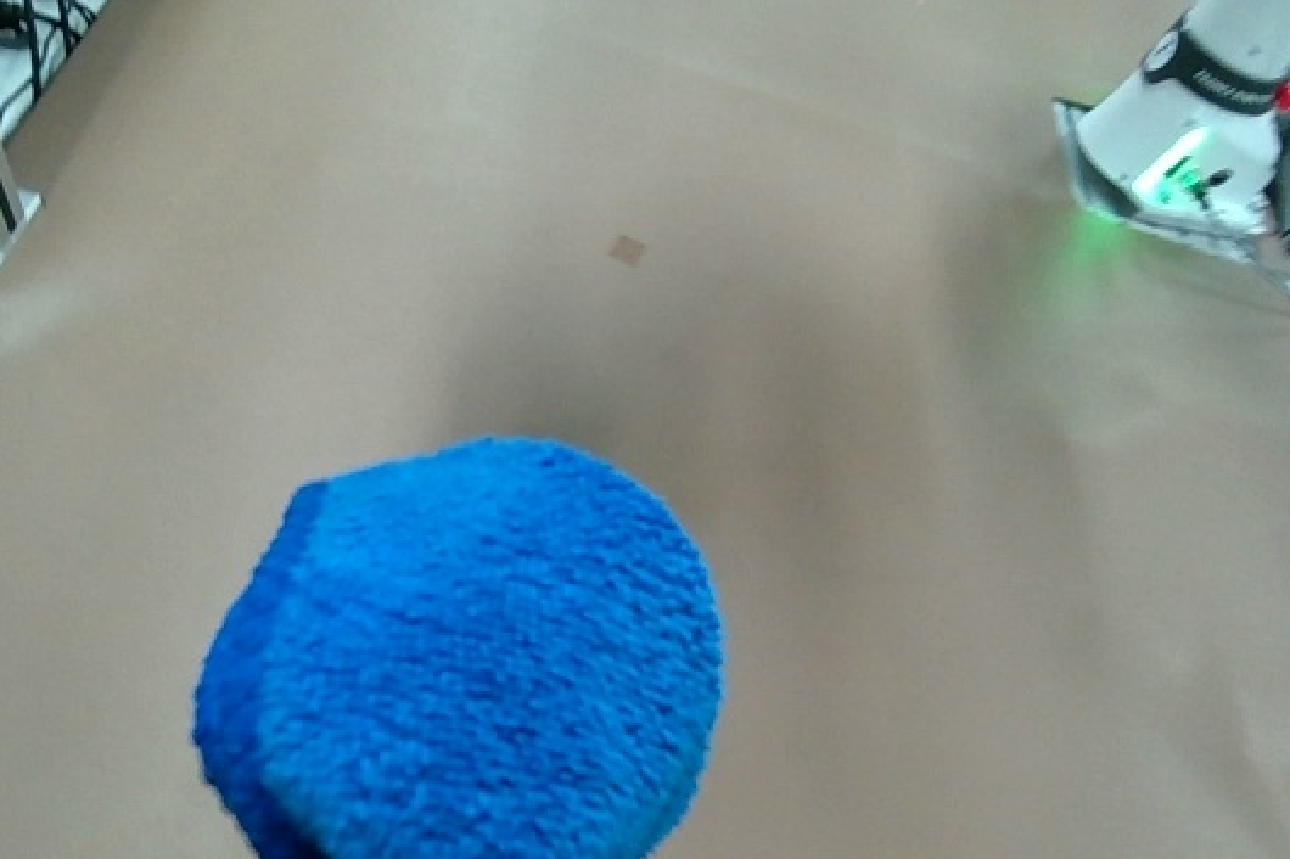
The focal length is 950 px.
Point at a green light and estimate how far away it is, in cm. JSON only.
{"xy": [1196, 137], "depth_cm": 95.9}
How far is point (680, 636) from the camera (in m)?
0.114
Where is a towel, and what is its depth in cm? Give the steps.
Position in the image: (466, 711)
Endpoints: (231, 606), (647, 854)
Apparent size = sqrt((647 - 231)^2 + (854 - 606)^2) = 484 px
Real size ≈ 5.5 cm
Distance from the camera = focal length * real size / apparent size = 950 * 5.5 / 484 = 10.8 cm
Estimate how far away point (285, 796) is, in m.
0.097
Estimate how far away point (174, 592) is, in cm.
54.9
